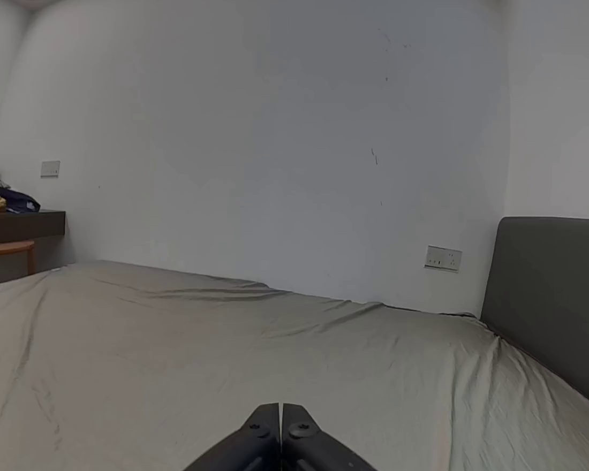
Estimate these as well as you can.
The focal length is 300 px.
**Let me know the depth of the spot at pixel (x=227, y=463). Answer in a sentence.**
The range from the camera to the spot at pixel (x=227, y=463) is 6.1 centimeters.

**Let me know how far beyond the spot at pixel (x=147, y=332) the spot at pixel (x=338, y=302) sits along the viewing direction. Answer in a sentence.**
The spot at pixel (x=338, y=302) is farther from the camera than the spot at pixel (x=147, y=332) by 55.1 centimeters.

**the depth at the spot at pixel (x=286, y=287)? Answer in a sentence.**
From the lens, the spot at pixel (x=286, y=287) is about 135.7 centimeters away.

